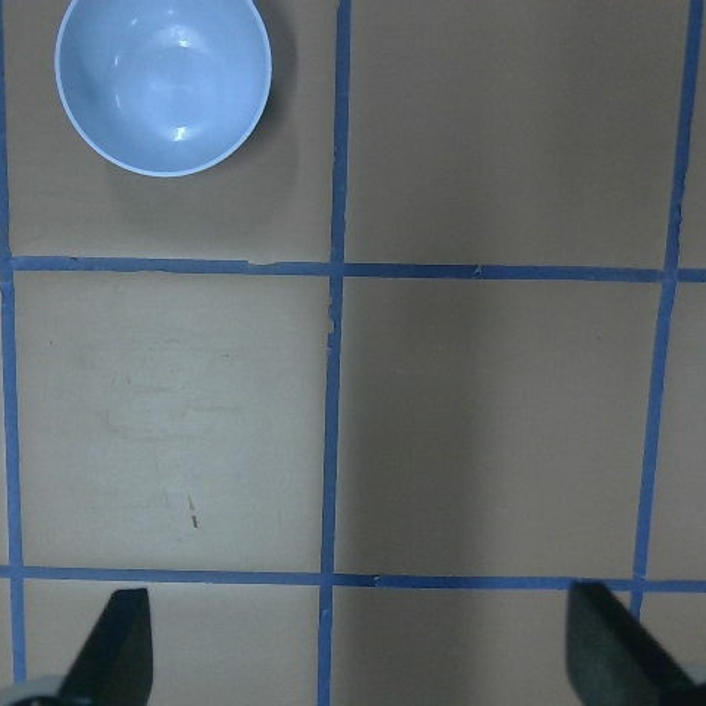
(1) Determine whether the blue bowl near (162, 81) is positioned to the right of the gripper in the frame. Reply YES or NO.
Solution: NO.
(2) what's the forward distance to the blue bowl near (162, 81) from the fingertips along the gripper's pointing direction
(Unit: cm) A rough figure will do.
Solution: 34cm.
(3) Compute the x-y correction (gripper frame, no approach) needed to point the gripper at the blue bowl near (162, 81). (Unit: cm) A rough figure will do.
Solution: 11cm left / 21cm up.
